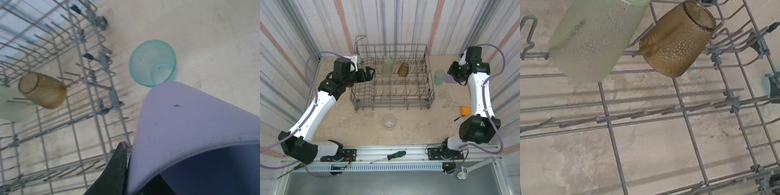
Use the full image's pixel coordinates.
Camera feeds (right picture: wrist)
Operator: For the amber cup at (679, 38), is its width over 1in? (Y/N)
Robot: Y
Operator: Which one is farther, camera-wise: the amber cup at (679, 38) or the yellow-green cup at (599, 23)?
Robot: the amber cup
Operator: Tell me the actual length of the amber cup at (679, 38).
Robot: about 3.9in
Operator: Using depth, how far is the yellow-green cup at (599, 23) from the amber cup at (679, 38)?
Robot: about 4.5in
